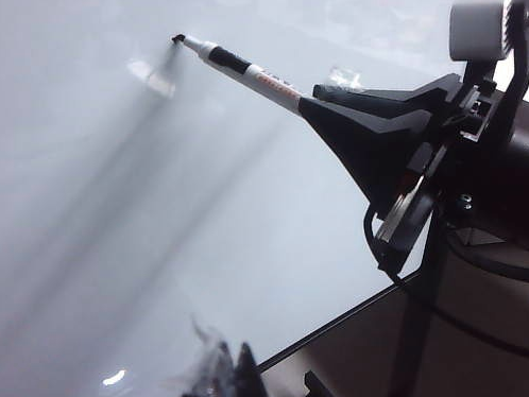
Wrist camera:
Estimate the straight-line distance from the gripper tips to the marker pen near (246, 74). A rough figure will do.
about 24 centimetres

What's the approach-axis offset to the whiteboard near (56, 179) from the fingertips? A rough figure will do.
about 22 centimetres

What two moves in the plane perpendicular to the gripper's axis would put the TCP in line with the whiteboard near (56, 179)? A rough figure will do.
left by 14 centimetres, down by 9 centimetres

